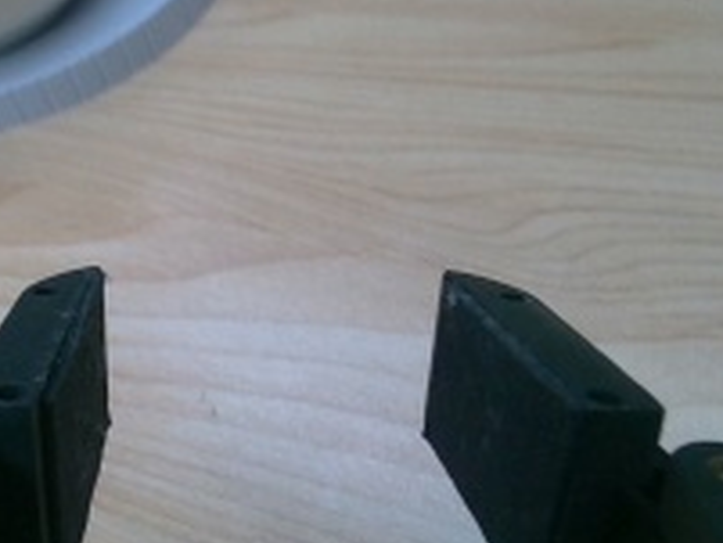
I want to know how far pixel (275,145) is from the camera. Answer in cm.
23.3 cm

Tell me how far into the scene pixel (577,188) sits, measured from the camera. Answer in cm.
21.0 cm

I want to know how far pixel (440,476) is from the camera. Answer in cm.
16.6 cm

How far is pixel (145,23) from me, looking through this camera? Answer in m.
0.259 m

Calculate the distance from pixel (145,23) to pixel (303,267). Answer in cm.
11.6 cm

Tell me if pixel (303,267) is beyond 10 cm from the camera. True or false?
true

